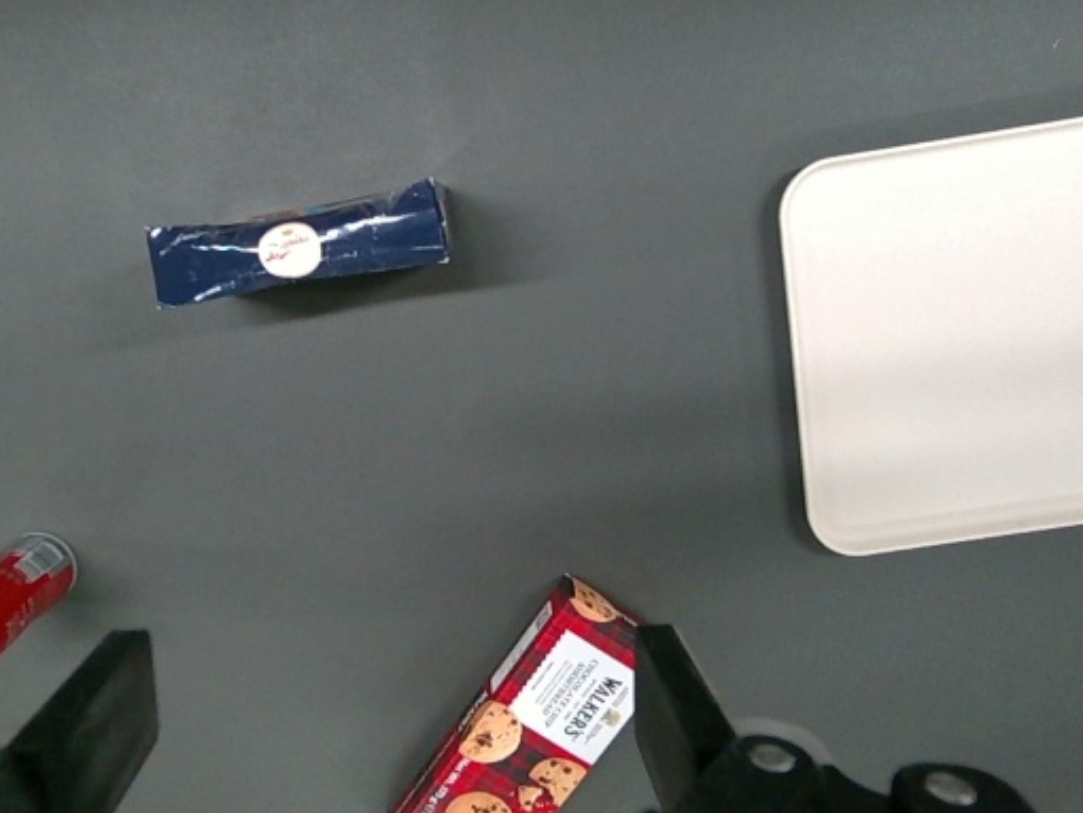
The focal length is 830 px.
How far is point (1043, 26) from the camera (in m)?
0.46
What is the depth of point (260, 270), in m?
0.39
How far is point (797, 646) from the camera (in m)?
0.53
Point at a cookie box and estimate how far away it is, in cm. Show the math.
Position in the image: (534, 737)
Opposite edges: (467, 711), (575, 790)
Size in the image = √((575 - 467)² + (790 - 711)²) = 134 px
True size ≈ 7.6 cm
Distance = focal length × true size / size in the image = 830 × 7.6 / 134 = 47.1 cm
